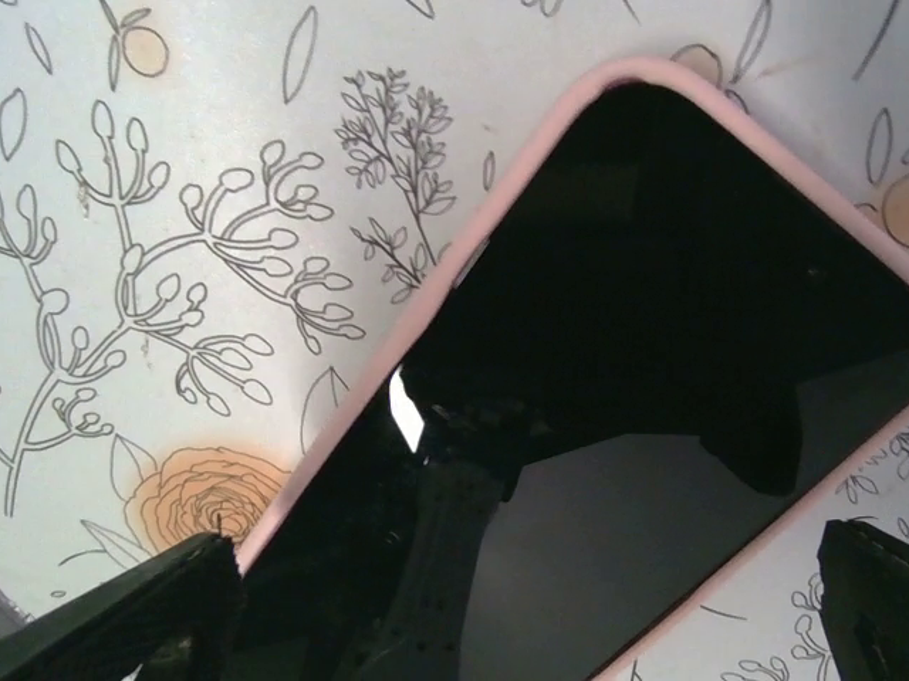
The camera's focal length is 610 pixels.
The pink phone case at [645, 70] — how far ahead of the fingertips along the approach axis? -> About 2.6 cm.
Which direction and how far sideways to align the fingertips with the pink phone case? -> 1.5 cm to the right.
